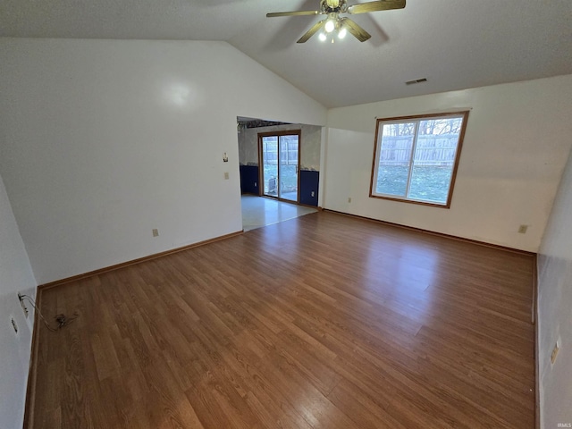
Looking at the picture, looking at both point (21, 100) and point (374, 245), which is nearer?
point (21, 100)

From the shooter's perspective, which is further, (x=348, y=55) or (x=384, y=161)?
(x=384, y=161)

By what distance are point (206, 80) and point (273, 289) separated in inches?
114

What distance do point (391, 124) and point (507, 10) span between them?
2.14 meters

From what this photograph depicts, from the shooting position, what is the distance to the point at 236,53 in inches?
128

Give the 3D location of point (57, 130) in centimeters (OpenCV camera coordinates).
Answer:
(-229, -84, 221)

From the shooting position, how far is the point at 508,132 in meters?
3.00

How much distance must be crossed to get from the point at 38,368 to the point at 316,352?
189cm

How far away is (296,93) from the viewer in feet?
13.7

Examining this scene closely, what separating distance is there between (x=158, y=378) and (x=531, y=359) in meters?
2.53

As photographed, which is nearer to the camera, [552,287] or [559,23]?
[552,287]

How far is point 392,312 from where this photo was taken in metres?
1.99

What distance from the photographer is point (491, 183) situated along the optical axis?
3229 millimetres

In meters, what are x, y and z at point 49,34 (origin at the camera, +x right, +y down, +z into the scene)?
(-2.15, -1.64, 2.01)

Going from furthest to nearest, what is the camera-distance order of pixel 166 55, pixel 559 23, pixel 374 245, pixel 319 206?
pixel 319 206, pixel 374 245, pixel 166 55, pixel 559 23

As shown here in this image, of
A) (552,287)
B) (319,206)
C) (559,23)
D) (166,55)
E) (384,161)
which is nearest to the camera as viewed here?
(552,287)

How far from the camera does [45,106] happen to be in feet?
6.98

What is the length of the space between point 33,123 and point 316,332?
127 inches

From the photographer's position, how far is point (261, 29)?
2.72 metres

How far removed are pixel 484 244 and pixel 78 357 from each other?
494 cm

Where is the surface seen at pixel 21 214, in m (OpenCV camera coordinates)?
(-2.58, 0.00, 2.15)

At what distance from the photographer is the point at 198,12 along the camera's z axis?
7.30 ft

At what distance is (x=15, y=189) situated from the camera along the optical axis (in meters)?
2.10
